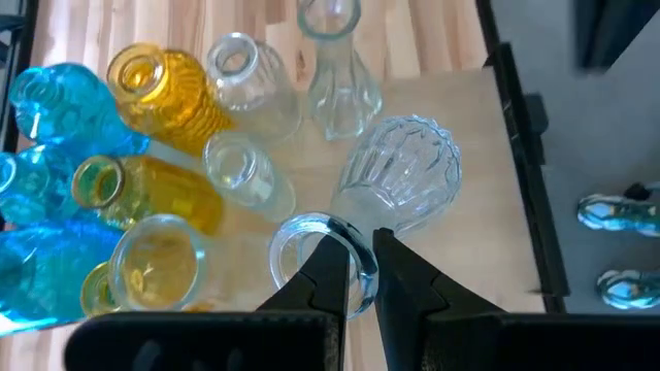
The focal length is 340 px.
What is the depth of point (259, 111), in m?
0.25
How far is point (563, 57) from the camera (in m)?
1.35
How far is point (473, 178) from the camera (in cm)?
28.3
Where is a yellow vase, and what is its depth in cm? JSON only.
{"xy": [157, 76], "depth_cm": 23.0}
